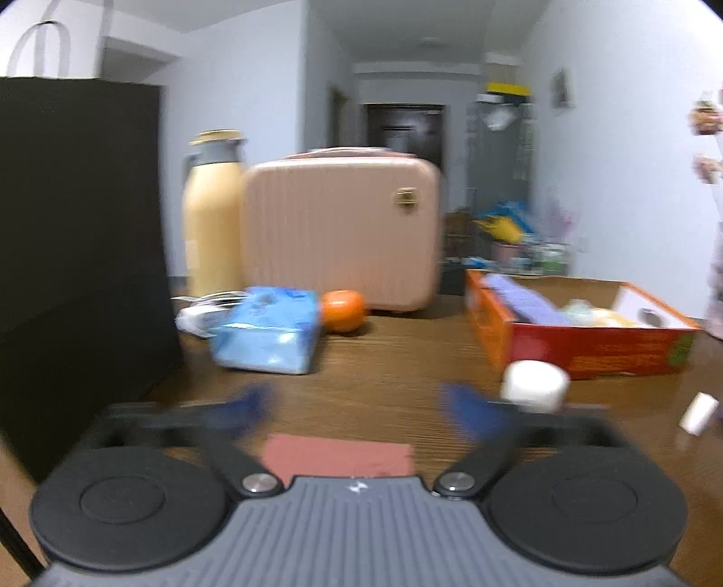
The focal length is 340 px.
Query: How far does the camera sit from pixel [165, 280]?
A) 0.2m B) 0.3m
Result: B)
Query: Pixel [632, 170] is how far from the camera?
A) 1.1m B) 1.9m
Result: A)
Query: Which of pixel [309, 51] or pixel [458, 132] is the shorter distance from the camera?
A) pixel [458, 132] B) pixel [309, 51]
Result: B)
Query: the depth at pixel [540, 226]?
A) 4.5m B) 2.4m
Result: B)
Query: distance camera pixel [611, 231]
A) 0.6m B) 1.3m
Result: B)
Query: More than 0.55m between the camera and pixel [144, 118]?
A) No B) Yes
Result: A)
